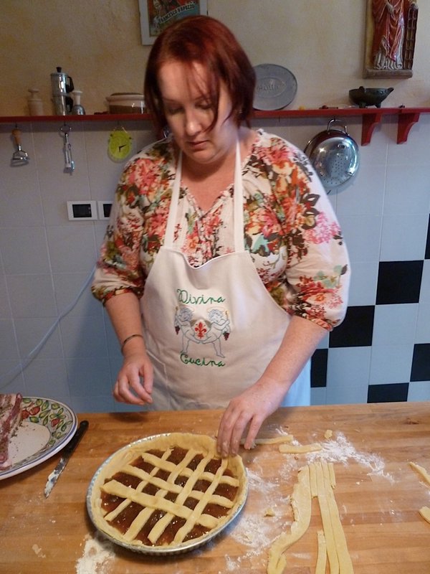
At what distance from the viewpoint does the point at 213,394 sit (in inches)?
40.3

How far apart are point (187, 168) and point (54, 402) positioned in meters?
0.60

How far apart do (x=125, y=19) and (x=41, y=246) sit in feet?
2.74

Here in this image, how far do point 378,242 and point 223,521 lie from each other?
1.29 metres

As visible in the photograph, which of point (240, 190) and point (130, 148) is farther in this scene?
point (130, 148)

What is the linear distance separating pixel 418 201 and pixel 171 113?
1129mm

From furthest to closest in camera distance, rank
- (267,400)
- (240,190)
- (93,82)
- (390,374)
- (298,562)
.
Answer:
(390,374)
(93,82)
(240,190)
(267,400)
(298,562)

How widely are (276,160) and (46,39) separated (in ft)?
3.39

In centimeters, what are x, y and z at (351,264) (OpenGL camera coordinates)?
(53, 9, -168)

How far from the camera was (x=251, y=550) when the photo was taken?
631mm

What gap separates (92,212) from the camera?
5.21ft

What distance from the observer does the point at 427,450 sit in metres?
0.81

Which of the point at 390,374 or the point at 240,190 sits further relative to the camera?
the point at 390,374

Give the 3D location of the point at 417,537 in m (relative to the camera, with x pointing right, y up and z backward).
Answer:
(0.30, -0.37, -0.64)

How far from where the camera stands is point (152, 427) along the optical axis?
2.97 feet

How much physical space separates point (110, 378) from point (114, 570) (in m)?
1.23

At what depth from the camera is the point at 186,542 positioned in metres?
0.61

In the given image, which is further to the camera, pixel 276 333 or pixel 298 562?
pixel 276 333

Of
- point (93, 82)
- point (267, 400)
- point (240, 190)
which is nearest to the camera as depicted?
point (267, 400)

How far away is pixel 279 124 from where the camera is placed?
153cm

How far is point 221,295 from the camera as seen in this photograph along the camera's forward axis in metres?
0.94

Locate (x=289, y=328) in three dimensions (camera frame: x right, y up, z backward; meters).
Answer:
(0.15, -0.09, -0.89)

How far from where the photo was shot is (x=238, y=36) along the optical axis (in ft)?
4.83
